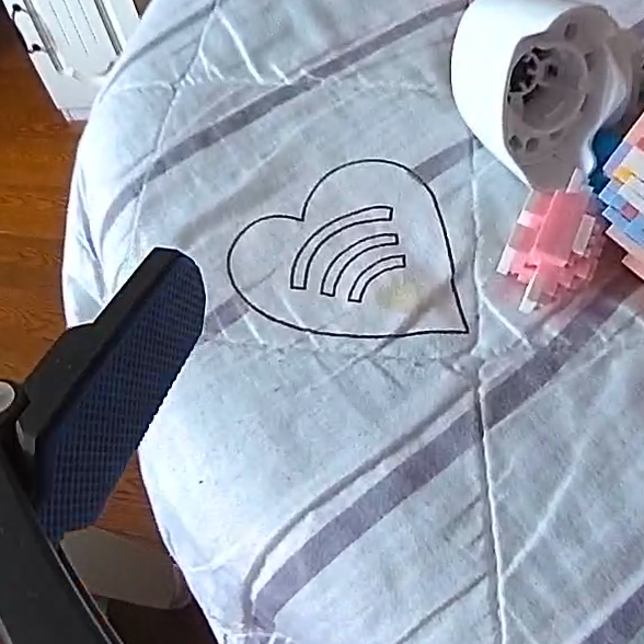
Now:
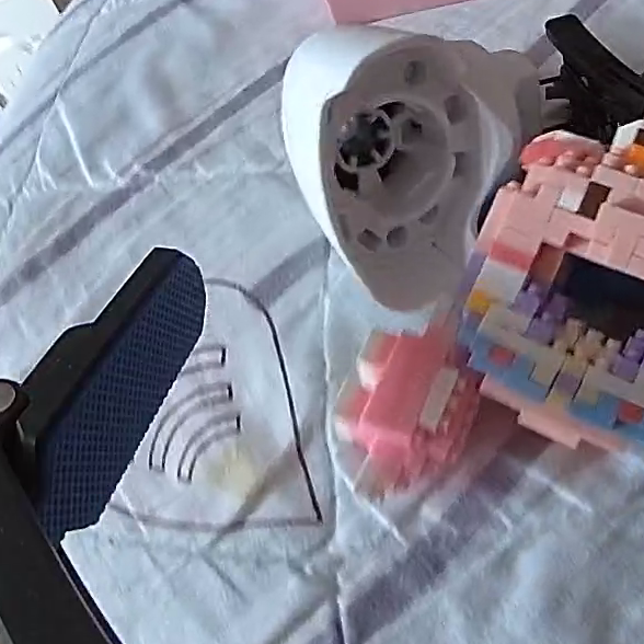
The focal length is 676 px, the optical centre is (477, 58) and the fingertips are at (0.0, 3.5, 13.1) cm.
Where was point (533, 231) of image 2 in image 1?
out of view
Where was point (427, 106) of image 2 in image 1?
[576, 55]
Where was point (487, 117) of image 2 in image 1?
[613, 71]
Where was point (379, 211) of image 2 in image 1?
[525, 124]
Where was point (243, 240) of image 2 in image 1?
[405, 134]
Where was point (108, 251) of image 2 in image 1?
[281, 131]
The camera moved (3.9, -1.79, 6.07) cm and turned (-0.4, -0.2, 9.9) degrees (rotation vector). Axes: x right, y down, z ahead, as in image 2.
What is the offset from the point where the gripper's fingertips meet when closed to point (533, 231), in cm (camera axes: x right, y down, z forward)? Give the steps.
In image 1: out of view, so can't triangulate
Estimated depth ≈ 11.0 cm
Right of the camera = (x − centre x) × depth ÷ focal length = (533 − 477) × 11.0 ÷ 676 = 0.9 cm
Down from the camera = (y − centre y) × depth ÷ focal length = (231 − 58) × 11.0 ÷ 676 = 2.8 cm
Offset = (right, down, depth) − fingertips = (0.9, 2.8, 11.0) − (0.0, 3.5, 13.1) = (0.9, -0.7, -2.1) cm
Would closing now pinch that exact spot? maybe
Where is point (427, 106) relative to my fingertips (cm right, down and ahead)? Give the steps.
In image 1: (576, 55)
Lens distortion: small
Corrected for the turn = (576, 55) rotated by (0.4, 0.2, -9.9) degrees = (576, 33)
Disparity in x = 576 − 427 = 149 px
Pixels from centre = 576 − 477 = 99 px
Depth = (focal length × move right − pixels from centre × move ahead) ÷ disparity = (676 × 3.9 − 99 × 6.07) ÷ 149 = (2636.4 − 600.93) ÷ 149 = 2035.47 ÷ 149 = 13.7 cm
Right of the camera = (x − centre x) × depth ÷ focal length = (427 − 477) × 13.7 ÷ 676 = -1.0 cm
Down from the camera = (y − centre y) × depth ÷ focal length = (106 − 58) × 13.7 ÷ 676 = 1.0 cm
Offset = (right, down, depth) − fingertips = (-1.0, 1.0, 13.7) − (0.0, 3.5, 13.1) = (-1.0, -2.5, 0.6) cm
Would closing now pinch that exact spot? no
